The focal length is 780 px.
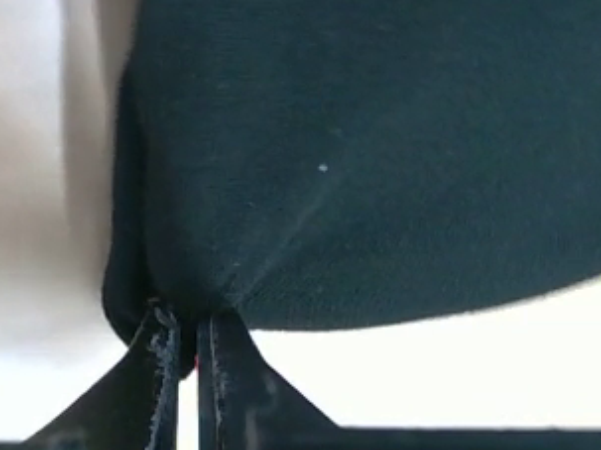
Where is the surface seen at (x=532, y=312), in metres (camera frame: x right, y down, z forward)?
(0.066, 0.025, 0.231)

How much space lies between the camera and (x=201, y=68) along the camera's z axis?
134mm

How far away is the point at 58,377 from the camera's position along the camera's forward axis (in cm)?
15.0

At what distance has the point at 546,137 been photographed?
18.9 centimetres

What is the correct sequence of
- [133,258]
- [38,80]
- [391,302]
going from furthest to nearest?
[391,302] → [133,258] → [38,80]

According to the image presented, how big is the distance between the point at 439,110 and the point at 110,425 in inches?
4.22

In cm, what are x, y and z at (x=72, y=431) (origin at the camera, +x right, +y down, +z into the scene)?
(-2.5, 2.2, 8.2)

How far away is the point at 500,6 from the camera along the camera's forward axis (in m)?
0.165

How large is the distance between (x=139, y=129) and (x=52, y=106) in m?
0.016

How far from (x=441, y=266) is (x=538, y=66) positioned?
0.051 metres

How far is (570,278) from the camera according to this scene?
0.227 m

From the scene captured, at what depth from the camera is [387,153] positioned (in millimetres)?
164

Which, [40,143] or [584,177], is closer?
[40,143]

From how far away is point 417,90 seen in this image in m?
0.162

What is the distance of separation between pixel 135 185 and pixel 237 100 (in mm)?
24

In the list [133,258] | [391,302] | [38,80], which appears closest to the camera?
[38,80]

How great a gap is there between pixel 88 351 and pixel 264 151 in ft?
0.173

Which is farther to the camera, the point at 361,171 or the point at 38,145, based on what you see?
the point at 361,171

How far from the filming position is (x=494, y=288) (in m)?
0.210

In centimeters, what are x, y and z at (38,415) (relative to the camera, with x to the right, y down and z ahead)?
(-5.2, 3.8, 15.1)

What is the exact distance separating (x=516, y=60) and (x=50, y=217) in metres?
0.104

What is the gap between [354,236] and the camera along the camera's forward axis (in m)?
0.170

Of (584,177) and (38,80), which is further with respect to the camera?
(584,177)
